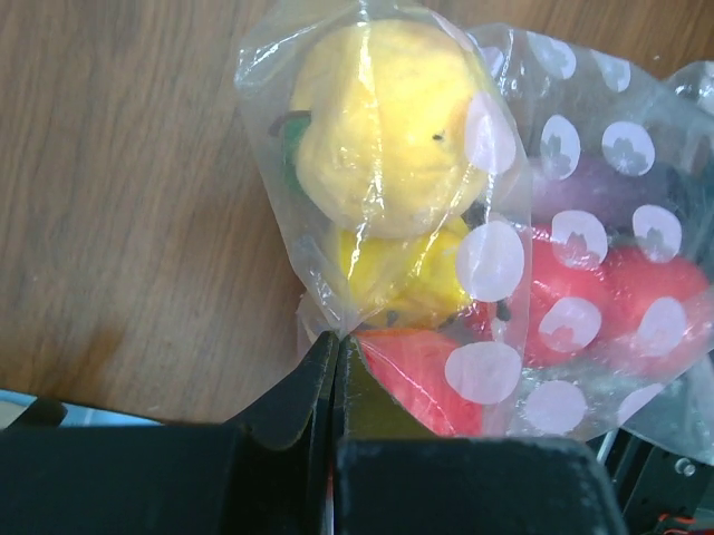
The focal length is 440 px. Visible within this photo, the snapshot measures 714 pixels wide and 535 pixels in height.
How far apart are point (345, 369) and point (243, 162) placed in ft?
0.53

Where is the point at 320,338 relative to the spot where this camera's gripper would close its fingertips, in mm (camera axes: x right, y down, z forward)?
(-5, -4, -14)

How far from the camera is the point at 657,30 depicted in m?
0.27

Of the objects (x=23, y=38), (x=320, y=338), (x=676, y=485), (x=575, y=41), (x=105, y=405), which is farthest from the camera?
(x=676, y=485)

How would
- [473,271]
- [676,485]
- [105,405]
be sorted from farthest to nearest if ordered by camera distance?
1. [676,485]
2. [105,405]
3. [473,271]

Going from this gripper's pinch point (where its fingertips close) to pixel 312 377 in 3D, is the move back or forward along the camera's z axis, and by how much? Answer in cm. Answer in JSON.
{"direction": "back", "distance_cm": 4.7}

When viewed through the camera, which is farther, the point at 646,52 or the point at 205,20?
the point at 646,52

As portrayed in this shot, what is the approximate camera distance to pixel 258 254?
9.52 inches

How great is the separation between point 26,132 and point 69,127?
0.062ft

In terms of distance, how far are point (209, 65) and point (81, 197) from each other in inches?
3.65

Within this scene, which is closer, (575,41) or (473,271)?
(473,271)

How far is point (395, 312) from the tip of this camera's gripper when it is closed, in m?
0.02

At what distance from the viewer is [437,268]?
15.7 cm

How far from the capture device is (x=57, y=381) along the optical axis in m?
0.23

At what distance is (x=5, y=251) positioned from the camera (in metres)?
0.21

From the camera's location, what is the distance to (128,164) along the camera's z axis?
0.22 metres

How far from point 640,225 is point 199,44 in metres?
0.24

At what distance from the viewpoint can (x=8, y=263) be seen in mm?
214

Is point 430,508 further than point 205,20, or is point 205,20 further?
point 205,20

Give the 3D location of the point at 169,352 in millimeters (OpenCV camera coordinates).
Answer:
(-109, 45, 240)

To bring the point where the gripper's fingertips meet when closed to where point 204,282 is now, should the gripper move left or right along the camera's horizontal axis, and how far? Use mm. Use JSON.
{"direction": "left", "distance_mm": 79}

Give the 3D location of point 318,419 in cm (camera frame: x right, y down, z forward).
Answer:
(-0.8, 2.8, 8.1)

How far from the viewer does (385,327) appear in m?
0.15

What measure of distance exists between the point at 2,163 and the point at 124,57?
77 millimetres

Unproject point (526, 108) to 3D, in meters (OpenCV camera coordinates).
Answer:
(0.080, -0.080, 0.213)

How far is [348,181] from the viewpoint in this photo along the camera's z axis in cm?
14.6
